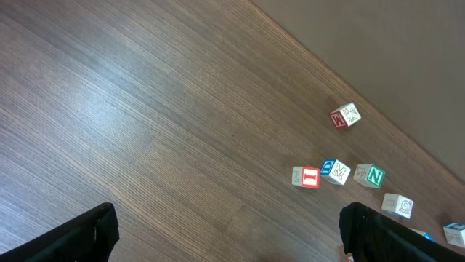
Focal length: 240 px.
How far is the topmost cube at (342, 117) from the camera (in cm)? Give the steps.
True size ~ 4.0 cm
Edge pixels: (334, 122), (356, 110)
Size in pixels = sqrt((356 - 334)**2 + (122 - 110)**2) = 25 px
Depth = focal length * true size / size in pixels = 240 * 4.0 / 25 = 38.4 cm
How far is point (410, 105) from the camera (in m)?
0.391
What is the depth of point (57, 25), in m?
0.336
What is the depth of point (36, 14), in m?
0.332
